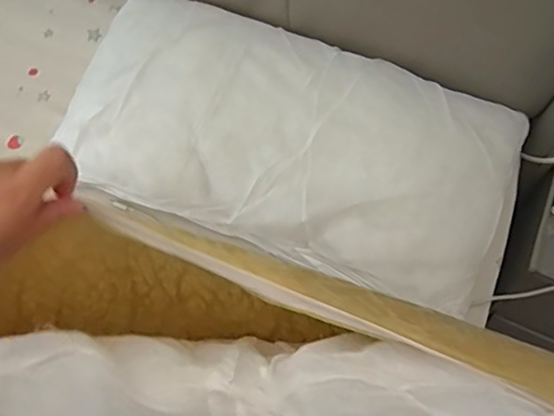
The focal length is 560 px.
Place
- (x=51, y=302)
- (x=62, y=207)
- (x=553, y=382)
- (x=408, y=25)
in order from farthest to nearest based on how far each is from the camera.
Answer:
(x=408, y=25) > (x=51, y=302) > (x=62, y=207) > (x=553, y=382)

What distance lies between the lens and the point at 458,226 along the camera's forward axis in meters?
0.59

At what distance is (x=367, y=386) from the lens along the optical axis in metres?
0.31

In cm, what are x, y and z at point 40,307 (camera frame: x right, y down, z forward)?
(-17.2, 7.2, 41.5)

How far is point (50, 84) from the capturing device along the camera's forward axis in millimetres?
798

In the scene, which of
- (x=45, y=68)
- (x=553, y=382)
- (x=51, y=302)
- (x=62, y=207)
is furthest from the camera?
(x=45, y=68)

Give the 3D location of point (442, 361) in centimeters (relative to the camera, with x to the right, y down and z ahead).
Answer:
(9.4, 8.7, 31.5)

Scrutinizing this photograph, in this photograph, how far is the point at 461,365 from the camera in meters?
0.31

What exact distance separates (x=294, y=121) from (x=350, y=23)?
0.16 m

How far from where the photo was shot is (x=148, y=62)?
67.9 cm

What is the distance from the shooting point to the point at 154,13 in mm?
711

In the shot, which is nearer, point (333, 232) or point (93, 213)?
point (93, 213)

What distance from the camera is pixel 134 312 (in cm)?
45.4

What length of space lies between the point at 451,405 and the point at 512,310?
49.3cm

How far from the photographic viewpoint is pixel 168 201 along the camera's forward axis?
65.4 cm

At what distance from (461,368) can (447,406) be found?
0.073 feet

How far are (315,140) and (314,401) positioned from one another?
366 mm

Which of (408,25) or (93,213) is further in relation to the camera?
(408,25)

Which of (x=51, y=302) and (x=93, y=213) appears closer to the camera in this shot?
(x=93, y=213)

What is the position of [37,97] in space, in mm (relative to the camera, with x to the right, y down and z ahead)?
(-331, -153, 786)

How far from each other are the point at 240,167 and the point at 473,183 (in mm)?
261

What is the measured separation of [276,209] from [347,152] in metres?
0.10

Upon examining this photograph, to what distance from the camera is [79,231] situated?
0.38m
